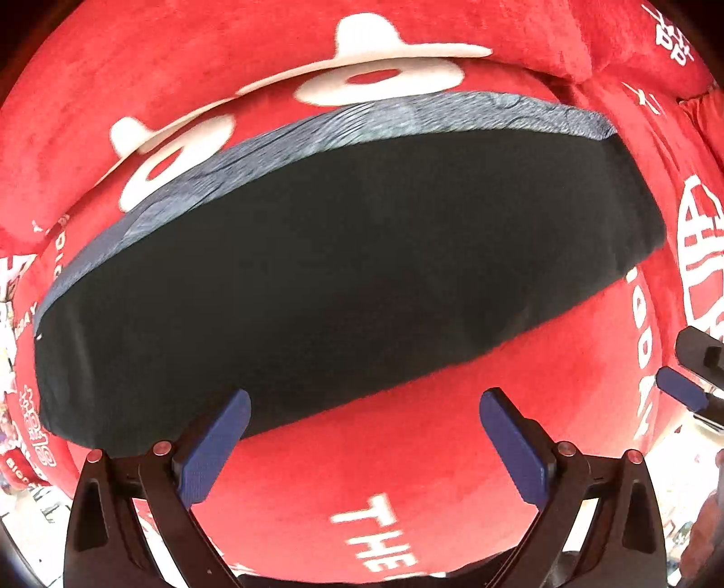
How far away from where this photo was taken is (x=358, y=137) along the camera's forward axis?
5.84 inches

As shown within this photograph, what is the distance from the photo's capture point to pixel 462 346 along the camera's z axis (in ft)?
0.474

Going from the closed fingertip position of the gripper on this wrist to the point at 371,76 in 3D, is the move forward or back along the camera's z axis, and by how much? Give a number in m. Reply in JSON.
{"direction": "forward", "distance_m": 0.042}

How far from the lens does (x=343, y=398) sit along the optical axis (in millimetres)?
148

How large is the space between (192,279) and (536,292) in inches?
8.53

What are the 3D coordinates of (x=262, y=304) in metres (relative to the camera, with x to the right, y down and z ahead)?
(-0.058, 0.000, 0.153)

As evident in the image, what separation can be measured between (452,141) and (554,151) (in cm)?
8.2

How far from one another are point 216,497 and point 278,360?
0.138 metres

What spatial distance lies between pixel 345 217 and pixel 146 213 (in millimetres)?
156

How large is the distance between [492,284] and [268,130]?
0.199m

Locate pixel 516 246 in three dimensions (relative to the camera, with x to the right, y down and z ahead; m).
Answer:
(0.090, -0.034, 0.143)

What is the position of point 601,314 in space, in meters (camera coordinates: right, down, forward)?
(0.164, 0.007, 0.138)

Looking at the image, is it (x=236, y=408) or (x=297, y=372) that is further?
(x=297, y=372)

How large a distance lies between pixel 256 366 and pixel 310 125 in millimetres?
153

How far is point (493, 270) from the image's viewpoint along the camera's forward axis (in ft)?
0.471

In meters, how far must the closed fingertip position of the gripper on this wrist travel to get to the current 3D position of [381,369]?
0.020

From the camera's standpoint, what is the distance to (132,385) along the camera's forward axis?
165 mm

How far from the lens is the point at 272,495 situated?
0.501 ft

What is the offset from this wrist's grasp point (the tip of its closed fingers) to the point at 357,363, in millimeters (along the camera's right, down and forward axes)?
(-3, -2, 18)

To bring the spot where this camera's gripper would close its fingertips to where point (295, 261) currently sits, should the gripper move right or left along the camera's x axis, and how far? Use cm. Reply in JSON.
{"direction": "left", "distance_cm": 3.8}

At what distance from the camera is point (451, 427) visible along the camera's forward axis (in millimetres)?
148

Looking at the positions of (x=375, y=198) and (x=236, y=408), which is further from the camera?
(x=375, y=198)

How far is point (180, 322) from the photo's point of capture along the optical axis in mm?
159

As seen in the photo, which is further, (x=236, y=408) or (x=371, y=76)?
(x=371, y=76)

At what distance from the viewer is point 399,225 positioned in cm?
14.8
